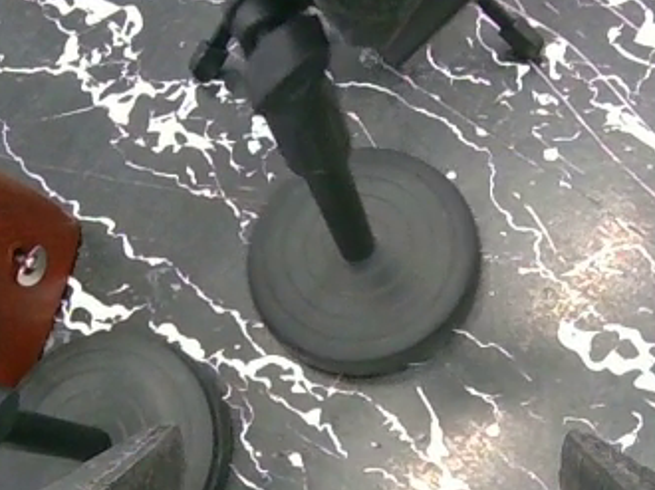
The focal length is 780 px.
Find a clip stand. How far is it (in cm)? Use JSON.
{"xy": [98, 391], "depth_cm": 36.5}
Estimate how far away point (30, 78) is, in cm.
43.7
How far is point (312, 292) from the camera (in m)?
0.364
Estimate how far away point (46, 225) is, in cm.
38.2
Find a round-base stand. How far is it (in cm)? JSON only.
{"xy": [376, 316], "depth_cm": 35.8}
